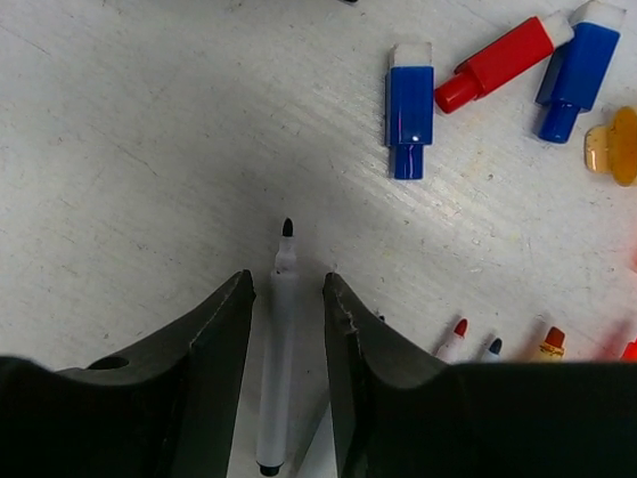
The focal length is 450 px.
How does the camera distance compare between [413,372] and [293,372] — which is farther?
[293,372]

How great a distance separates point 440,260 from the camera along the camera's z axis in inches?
5.90

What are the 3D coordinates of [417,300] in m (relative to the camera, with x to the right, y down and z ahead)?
(0.033, 0.021, 0.152)

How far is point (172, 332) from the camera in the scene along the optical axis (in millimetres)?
93

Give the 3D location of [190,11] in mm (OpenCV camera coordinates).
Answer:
(-40, -71, 137)

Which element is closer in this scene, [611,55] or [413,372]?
[413,372]

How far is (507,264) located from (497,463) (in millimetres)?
130

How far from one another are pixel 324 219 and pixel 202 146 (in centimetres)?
4.6

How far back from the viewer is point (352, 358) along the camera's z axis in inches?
3.20

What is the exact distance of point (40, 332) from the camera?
15.2cm

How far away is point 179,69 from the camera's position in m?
0.140

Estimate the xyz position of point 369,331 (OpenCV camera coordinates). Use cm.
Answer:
(1.1, 2.0, 9.6)

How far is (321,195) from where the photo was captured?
14.6 centimetres

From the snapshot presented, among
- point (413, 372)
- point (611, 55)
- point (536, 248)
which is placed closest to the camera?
point (413, 372)

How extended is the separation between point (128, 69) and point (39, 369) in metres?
0.129

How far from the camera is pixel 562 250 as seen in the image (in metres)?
0.150

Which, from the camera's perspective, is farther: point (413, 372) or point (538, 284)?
point (538, 284)

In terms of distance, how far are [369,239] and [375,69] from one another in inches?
2.13

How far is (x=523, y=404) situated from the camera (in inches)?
1.32

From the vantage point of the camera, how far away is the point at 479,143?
144mm

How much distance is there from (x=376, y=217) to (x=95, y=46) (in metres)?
0.106

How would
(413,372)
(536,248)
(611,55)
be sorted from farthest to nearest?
(536,248), (611,55), (413,372)
